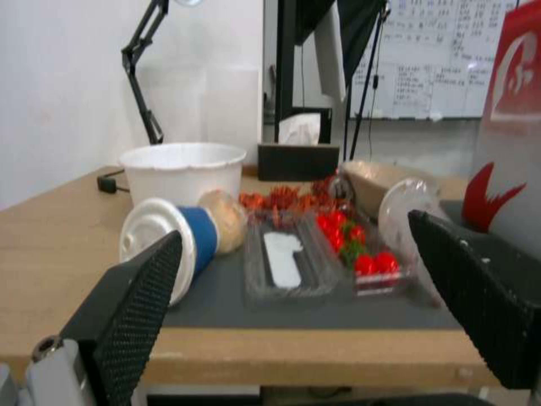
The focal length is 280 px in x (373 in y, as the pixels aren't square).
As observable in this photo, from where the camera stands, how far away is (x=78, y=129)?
2.647 ft

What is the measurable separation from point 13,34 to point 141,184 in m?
0.690

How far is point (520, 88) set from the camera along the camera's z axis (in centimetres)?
41.1

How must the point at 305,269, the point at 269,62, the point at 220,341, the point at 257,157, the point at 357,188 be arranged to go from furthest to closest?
the point at 269,62, the point at 257,157, the point at 357,188, the point at 305,269, the point at 220,341

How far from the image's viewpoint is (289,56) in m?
0.916

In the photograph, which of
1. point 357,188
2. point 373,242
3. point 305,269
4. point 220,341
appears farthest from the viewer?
point 357,188

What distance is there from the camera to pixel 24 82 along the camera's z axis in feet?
2.521

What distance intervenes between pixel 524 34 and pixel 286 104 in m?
0.650

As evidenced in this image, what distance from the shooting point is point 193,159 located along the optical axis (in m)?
0.595

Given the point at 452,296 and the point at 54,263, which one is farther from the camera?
the point at 54,263

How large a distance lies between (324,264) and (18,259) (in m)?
0.414

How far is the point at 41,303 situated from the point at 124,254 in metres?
0.107

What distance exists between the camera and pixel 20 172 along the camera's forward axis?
32.40 inches

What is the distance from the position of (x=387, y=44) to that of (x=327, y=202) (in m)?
2.341

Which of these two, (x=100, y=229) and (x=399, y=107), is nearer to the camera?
(x=100, y=229)

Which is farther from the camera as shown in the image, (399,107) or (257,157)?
(399,107)

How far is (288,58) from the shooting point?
3.017ft

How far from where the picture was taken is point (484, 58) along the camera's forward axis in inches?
97.44

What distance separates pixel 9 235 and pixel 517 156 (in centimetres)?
80.1

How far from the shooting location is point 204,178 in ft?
1.365

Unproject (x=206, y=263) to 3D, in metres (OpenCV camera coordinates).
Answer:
(-0.084, 0.054, 0.353)

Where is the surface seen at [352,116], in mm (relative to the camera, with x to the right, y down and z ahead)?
(743, -631, 2536)

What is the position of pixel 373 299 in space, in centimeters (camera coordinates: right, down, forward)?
(11.6, 7.9, 31.3)
